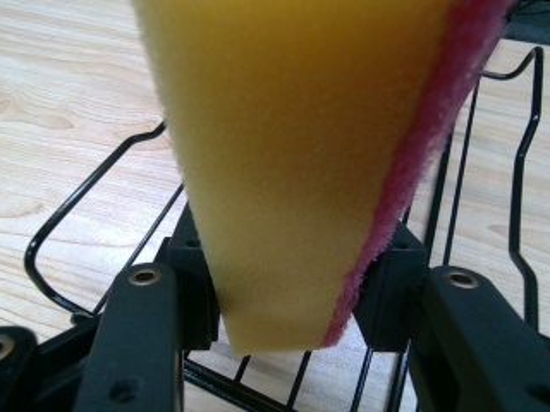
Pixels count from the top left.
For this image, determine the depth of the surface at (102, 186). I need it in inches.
Around 7.7 inches.
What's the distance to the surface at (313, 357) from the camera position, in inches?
5.9 inches from the camera.
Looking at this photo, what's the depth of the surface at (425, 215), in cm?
19.0 centimeters.
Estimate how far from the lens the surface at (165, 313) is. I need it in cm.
It's roughly 6.1 centimeters from the lens.
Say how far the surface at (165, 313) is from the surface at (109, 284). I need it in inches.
Around 4.7 inches, point to point.
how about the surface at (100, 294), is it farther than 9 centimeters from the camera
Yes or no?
Yes.
